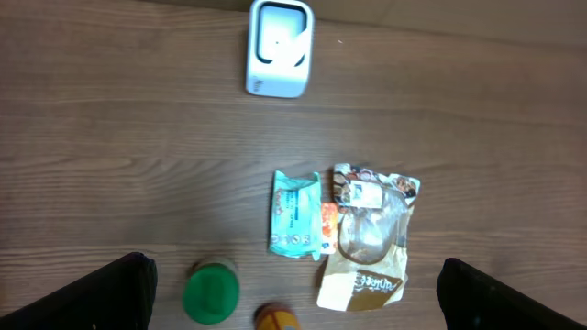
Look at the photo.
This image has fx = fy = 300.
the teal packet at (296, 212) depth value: 43.3 cm
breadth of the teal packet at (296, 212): 7.1 cm
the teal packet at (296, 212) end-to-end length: 11.6 cm
